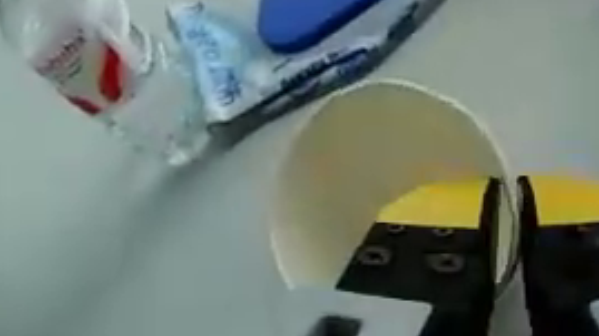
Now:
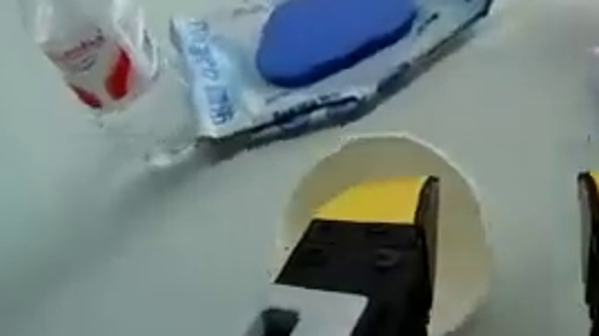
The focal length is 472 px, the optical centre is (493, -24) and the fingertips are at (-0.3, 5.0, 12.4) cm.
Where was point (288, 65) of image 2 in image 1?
[291, 29]
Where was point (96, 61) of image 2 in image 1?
[83, 63]
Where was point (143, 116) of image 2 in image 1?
[146, 113]
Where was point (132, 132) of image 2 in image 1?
[140, 132]
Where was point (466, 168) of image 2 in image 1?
[477, 112]
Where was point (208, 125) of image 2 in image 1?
[216, 108]
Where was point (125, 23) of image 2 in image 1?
[107, 17]
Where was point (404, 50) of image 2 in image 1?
out of view
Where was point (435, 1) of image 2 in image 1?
out of view
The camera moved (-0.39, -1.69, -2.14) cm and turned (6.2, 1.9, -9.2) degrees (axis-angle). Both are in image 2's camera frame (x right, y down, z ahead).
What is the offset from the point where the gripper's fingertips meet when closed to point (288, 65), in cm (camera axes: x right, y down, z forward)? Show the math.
Same point in image 1: (291, 29)
Lens distortion: too large to triangulate
Estimated depth ≈ 26.2 cm
Right of the camera ≈ -12.4 cm
Down from the camera ≈ 5.4 cm
Offset = (right, down, depth) − fingertips = (-12.4, 5.4, 26.2) − (-0.3, 5.0, 12.4) = (-12.1, 0.4, 13.8) cm
Between the fingers? no
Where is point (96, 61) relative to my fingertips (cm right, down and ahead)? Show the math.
Same point in image 1: (83, 63)
Lens distortion: too large to triangulate
Estimated depth ≈ 15.5 cm
Right of the camera ≈ -18.0 cm
Down from the camera ≈ 3.8 cm
Offset = (right, down, depth) − fingertips = (-18.0, 3.8, 15.5) − (-0.3, 5.0, 12.4) = (-17.7, -1.2, 3.1) cm
Between the fingers? no
